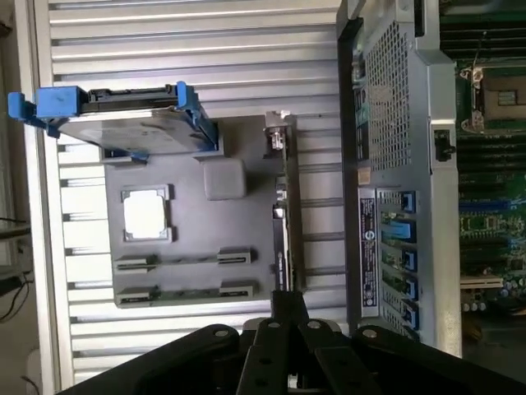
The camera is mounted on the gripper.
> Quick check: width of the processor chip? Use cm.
4.8
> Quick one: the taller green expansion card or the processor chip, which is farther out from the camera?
processor chip
